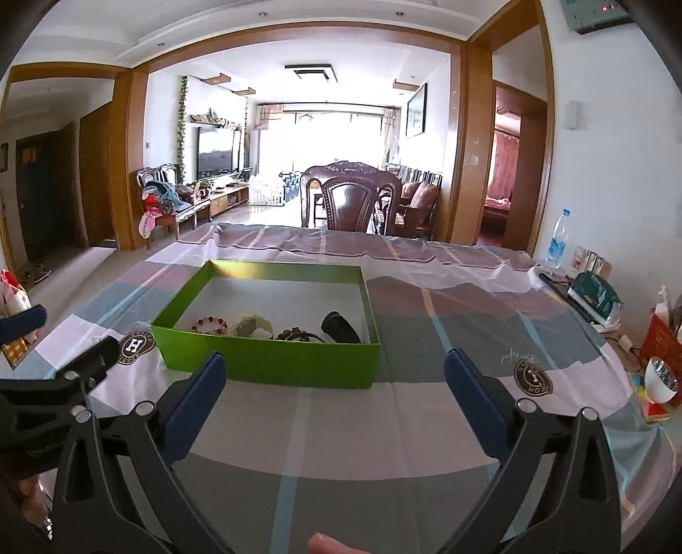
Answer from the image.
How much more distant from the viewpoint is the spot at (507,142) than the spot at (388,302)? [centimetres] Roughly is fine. It's 409 centimeters deeper.
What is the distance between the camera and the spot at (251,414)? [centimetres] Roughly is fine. The camera is 25 centimeters from the spot at (251,414).
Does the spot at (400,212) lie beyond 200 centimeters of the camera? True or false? True
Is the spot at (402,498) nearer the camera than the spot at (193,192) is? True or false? True
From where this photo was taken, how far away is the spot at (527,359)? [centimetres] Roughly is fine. Roughly 34 centimeters.
